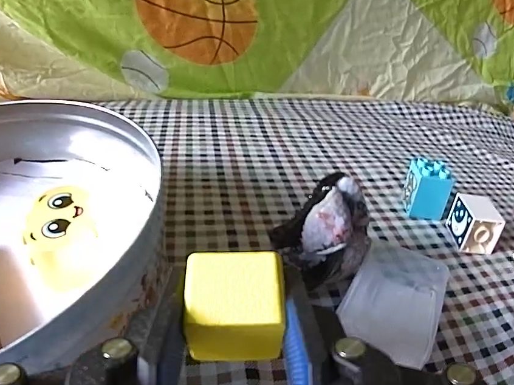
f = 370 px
The yellow cube has a width of 2.8 cm.
Of the yellow cube and the checked desk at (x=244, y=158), the one farther from the camera is the checked desk.
In the real scene, the yellow cube at (x=233, y=304) and the checked desk are separated by 26.4 cm, point to point.
Along the camera's viewing axis, the round tin is 28.2 cm out.
